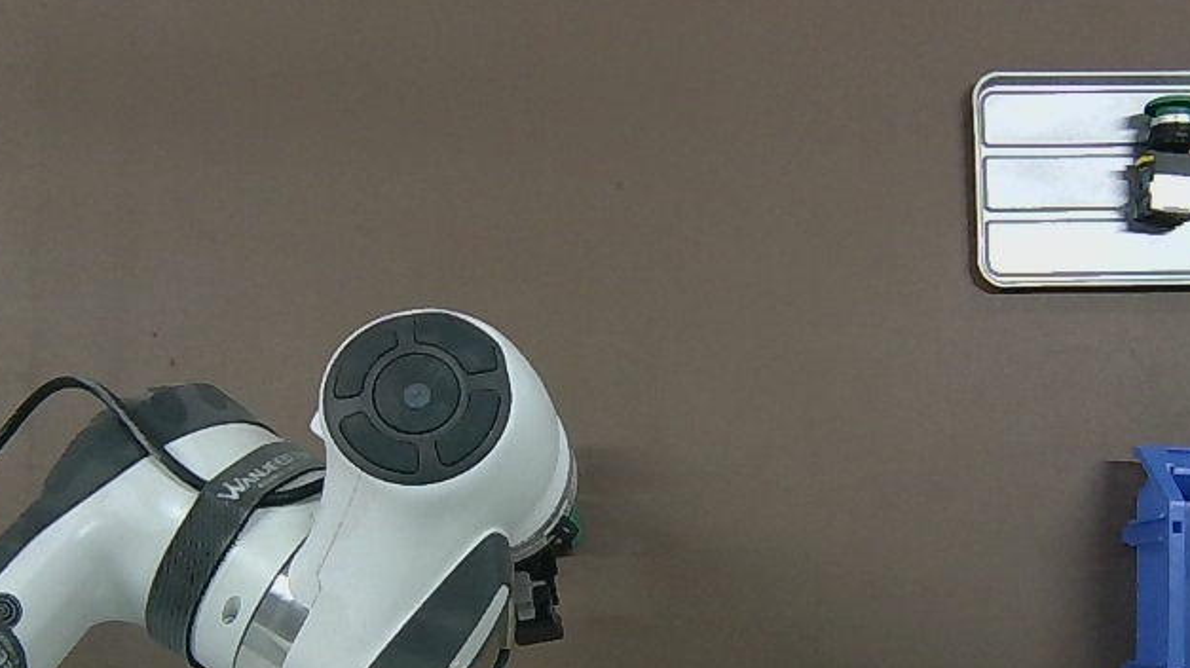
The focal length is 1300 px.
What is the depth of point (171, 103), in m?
0.877
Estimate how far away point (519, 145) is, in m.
0.876
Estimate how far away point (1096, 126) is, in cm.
87.8
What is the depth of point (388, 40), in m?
0.881
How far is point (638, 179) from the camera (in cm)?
87.6
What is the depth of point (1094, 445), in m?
0.853
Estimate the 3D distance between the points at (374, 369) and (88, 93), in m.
0.528
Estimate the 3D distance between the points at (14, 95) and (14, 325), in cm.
16.0
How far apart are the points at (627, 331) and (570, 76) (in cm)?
17.9
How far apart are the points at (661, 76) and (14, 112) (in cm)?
43.6
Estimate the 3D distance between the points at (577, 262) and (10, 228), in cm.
37.7
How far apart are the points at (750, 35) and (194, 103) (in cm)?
37.9
